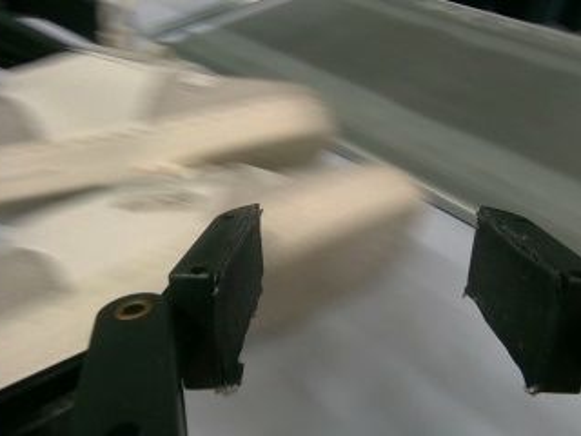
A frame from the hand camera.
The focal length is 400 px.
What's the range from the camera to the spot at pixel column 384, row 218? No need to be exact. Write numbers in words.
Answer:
Six inches.
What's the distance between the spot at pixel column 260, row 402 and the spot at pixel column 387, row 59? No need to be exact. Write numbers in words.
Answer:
Eleven inches.
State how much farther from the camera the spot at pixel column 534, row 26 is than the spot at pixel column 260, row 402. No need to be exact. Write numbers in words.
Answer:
Eight inches.
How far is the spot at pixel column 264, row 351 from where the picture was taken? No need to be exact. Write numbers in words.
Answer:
Six inches.
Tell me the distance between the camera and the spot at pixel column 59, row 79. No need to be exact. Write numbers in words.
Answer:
Seven inches.
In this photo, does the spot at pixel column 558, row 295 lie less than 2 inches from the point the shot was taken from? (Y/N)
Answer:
N.
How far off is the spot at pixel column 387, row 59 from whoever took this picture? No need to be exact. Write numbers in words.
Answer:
Thirteen inches.
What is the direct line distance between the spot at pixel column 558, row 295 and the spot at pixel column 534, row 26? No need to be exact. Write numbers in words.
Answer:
Sixteen inches.
